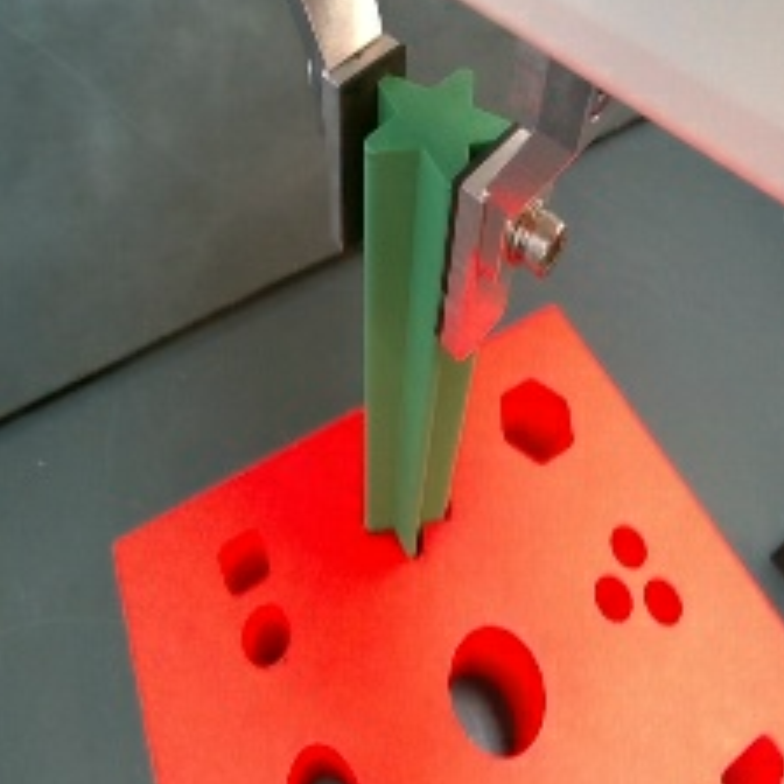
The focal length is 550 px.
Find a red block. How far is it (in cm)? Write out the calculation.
Position in the image: (264, 631)
Endpoints: (117, 566), (740, 566)
Apparent size = 740 − 117 = 623 px
True size ≈ 25.5 cm
Distance = focal length × true size / apparent size = 550 × 25.5 / 623 = 22.5 cm
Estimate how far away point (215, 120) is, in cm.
32.7
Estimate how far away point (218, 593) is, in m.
0.215
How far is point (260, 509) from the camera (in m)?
0.233
